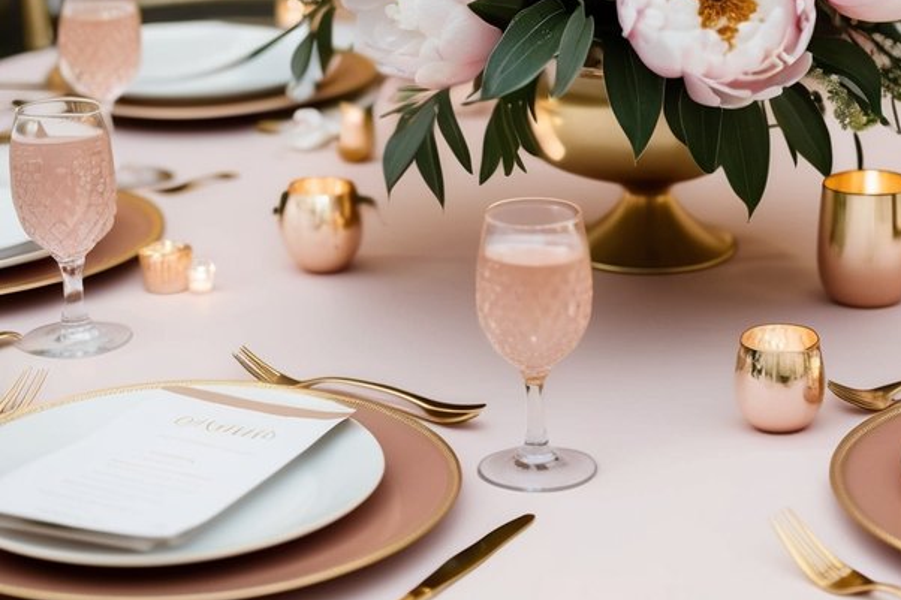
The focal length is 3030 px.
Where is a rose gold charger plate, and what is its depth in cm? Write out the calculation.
Position in the image: (270, 102)
Opposite edges: (115, 118), (377, 77)
Span in pixels = sqrt((377 - 115)^2 + (118 - 77)^2) = 265 px
Real span: about 23.9 cm
Distance from the camera = focal length * real span / span in pixels = 3030 * 23.9 / 265 = 273.3 cm
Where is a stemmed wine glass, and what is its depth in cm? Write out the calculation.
Position in the image: (533, 325)
Opposite edges: (533, 198), (538, 493)
Span in pixels = sqrt((538 - 533)^2 + (493 - 198)^2) = 295 px
Real span: about 18.3 cm
Distance from the camera = focal length * real span / span in pixels = 3030 * 18.3 / 295 = 188.0 cm
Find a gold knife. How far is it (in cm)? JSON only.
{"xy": [413, 597], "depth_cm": 178.8}
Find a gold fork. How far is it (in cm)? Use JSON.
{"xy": [867, 585], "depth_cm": 180.5}
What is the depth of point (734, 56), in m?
2.020
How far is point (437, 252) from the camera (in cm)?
236.4
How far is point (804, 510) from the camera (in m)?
1.917
